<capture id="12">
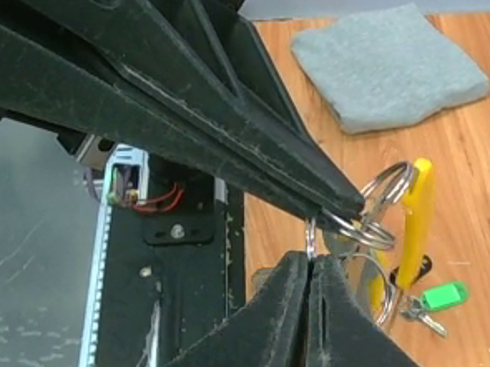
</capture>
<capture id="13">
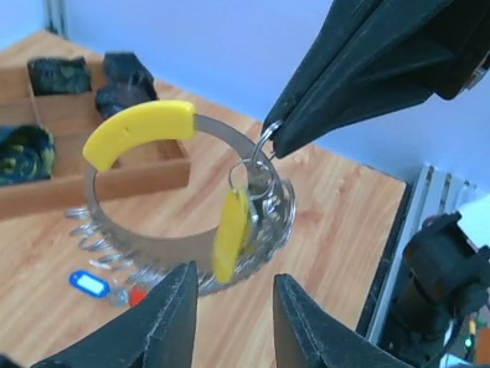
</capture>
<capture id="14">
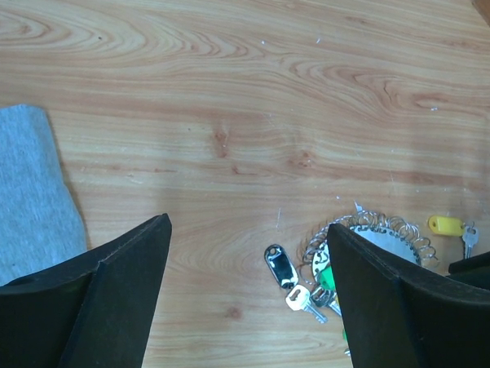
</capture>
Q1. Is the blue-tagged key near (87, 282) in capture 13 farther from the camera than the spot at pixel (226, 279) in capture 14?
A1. yes

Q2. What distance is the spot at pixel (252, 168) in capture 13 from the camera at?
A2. 18.9 centimetres

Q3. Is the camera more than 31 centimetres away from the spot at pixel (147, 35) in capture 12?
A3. no

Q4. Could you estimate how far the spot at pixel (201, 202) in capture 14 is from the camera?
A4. 31.4 centimetres

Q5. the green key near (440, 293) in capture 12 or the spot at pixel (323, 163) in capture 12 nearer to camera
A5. the spot at pixel (323, 163) in capture 12

